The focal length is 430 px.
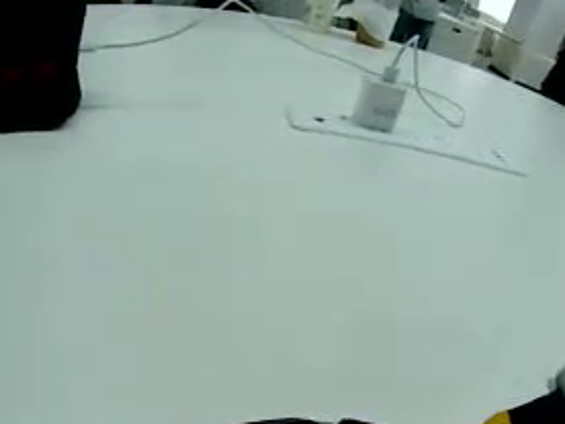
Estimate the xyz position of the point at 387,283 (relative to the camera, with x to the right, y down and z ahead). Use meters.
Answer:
(0.064, 0.043, 0.256)

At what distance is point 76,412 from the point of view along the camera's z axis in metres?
0.152

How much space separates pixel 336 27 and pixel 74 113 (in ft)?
2.179

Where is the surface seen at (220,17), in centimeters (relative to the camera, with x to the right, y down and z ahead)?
(-12.6, -40.3, 82.0)

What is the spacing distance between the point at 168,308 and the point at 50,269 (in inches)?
2.88

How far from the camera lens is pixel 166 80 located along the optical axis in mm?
460

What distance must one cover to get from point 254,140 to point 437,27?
11.613 ft

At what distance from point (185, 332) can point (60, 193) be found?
0.145 metres

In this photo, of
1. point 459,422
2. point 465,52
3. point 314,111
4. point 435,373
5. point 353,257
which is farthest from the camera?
point 465,52

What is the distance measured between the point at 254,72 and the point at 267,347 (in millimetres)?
416

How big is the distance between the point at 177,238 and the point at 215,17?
2.294 feet

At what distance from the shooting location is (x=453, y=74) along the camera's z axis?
2.812 feet

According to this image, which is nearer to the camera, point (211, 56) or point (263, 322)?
point (263, 322)

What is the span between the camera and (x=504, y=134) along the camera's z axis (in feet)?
1.950

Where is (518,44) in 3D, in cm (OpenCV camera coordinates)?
(322.7, -248.6, 509.4)

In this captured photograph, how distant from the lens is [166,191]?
0.288 metres

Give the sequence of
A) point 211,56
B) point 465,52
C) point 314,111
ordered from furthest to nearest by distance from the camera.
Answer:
point 465,52, point 211,56, point 314,111

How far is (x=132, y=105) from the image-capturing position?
396 mm

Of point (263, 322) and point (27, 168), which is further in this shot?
point (27, 168)

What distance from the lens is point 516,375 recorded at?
0.702ft

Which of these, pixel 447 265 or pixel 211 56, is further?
pixel 211 56

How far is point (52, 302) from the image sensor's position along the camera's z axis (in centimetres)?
19.5

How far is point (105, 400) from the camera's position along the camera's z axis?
0.160 meters
